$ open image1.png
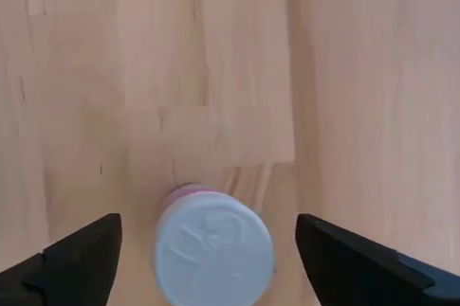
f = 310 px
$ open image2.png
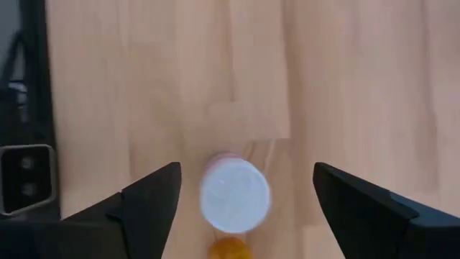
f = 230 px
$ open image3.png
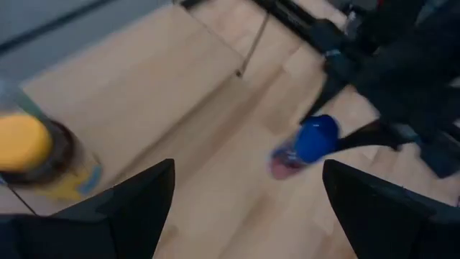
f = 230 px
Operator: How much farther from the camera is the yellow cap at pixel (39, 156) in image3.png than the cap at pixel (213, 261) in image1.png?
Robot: 10.6 centimetres
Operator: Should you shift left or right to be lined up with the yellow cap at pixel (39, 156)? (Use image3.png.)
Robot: Left
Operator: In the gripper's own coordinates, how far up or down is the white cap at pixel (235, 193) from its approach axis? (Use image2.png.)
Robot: 1.9 centimetres down
